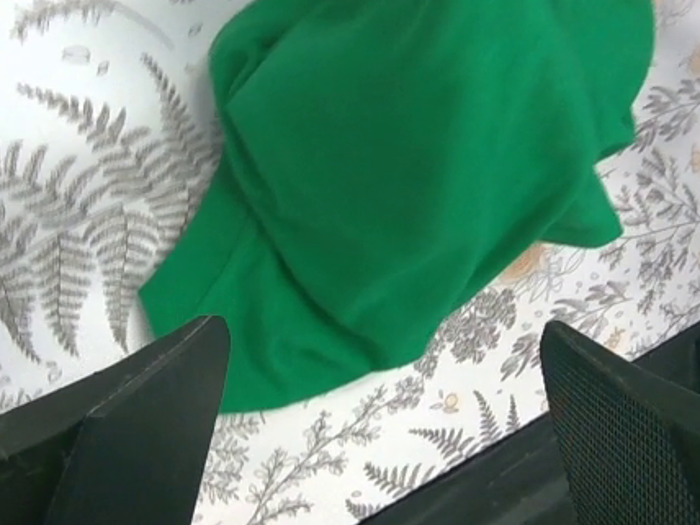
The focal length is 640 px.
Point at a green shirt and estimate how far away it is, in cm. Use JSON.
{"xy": [427, 82], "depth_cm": 15.7}
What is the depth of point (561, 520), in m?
0.40
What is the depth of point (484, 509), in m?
0.36
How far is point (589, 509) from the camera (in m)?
0.11
